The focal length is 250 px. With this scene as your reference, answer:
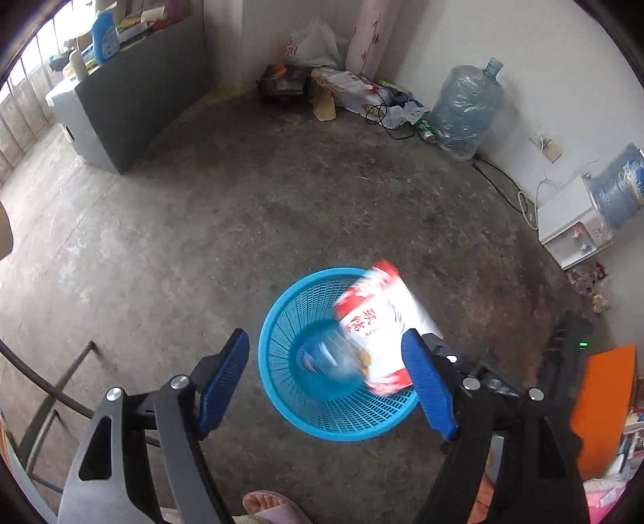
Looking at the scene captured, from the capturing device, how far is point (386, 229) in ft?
2.160

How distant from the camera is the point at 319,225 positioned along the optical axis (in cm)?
62.4

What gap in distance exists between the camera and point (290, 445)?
43.4 cm

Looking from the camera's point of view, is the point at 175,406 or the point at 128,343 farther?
the point at 128,343

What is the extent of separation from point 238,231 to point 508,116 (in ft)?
4.017

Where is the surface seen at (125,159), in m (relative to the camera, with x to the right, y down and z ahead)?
(-0.664, -0.382, 0.570)

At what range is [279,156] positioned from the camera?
688 millimetres

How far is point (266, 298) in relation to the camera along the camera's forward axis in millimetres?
538

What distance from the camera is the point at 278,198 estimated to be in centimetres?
63.2

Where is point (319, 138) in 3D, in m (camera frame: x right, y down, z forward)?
(-0.011, -0.448, 0.745)

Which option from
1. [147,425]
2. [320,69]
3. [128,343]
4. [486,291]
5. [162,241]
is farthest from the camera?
[320,69]

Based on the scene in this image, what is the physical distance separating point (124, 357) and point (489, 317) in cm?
100.3

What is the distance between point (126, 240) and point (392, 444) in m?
0.857

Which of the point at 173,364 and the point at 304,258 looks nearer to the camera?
the point at 173,364

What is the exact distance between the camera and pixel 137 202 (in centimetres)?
55.7

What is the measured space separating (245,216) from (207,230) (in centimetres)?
10.2

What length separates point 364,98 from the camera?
766mm
